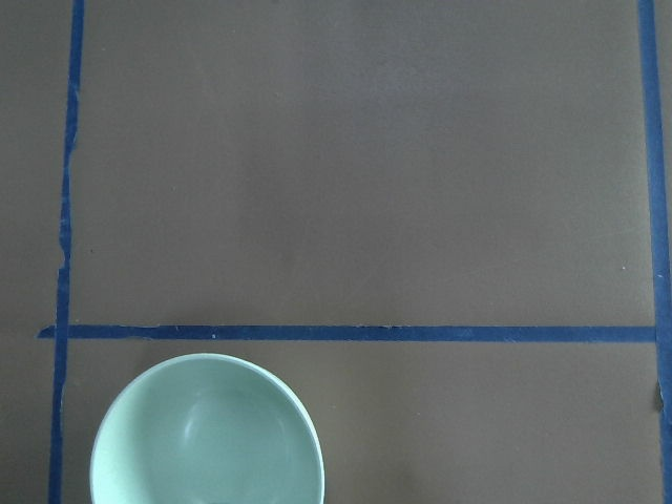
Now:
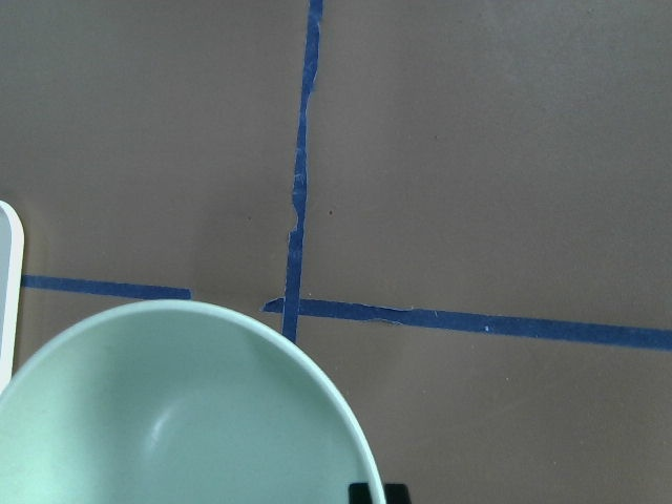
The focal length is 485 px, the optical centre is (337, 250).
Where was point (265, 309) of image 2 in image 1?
[39, 336]
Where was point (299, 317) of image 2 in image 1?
[69, 340]
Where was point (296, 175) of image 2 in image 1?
[62, 221]
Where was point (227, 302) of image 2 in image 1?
[5, 333]
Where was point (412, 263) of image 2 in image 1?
[157, 288]
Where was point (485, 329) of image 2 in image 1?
[212, 336]
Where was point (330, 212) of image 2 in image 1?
[91, 251]
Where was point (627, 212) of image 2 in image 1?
[305, 243]
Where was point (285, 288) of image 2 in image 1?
[55, 317]
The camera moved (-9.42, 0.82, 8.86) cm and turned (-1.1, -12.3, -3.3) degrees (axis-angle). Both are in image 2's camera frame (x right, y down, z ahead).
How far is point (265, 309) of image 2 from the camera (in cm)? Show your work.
In image 1: (39, 336)
Lens distortion: small
Corrected for the turn = (39, 336) rotated by (1.1, 12.3, 3.3) degrees = (164, 306)
Disparity in x = 164 - 265 = -101 px
Pixels from centre = 164 - 337 = -173 px
Depth = (focal length · move right - pixels from centre · move ahead) / disparity = (485 · (-9.42) - (-173) · 8.86) / (-101) = (-4568.7 - (-1532.78)) / (-101) = -3035.92 / (-101) = 30.1 cm
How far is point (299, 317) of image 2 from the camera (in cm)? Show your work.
In image 1: (69, 340)
Lens distortion: small
Corrected for the turn = (69, 340) rotated by (1.1, 12.3, 3.3) degrees = (189, 312)
Disparity in x = 189 - 299 = -110 px
Pixels from centre = 189 - 337 = -148 px
Depth = (focal length · move right - pixels from centre · move ahead) / disparity = (485 · (-9.42) - (-148) · 8.86) / (-110) = (-4568.7 - (-1311.28)) / (-110) = -3257.42 / (-110) = 29.6 cm
